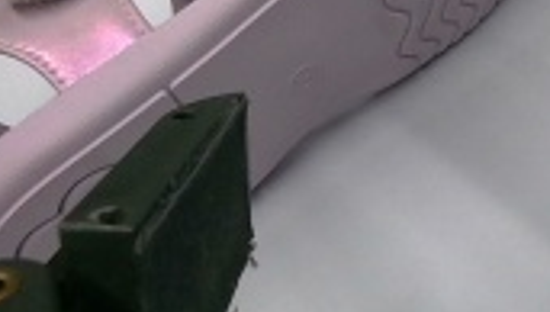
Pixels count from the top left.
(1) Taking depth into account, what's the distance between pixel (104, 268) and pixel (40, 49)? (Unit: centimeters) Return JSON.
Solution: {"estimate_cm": 9.0}
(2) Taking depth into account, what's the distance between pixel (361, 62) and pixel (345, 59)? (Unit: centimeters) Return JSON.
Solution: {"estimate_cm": 0.6}
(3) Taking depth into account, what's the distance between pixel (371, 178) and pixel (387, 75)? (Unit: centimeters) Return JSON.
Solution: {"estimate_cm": 2.7}
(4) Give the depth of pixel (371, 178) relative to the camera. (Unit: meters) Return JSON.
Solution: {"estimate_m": 0.177}
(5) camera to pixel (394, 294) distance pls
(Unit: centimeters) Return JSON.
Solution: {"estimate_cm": 15.7}
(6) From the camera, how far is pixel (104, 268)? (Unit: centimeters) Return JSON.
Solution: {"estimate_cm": 7.1}
